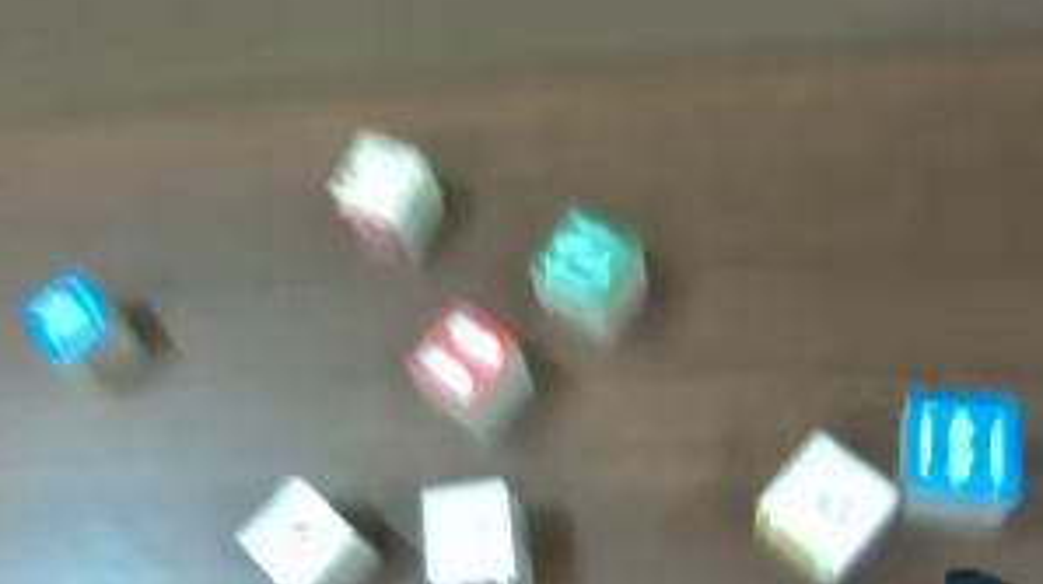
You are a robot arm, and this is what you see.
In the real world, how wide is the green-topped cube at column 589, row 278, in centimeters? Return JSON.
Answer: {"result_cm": 4.1}
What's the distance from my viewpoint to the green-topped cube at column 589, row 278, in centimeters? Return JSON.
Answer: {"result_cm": 40.8}
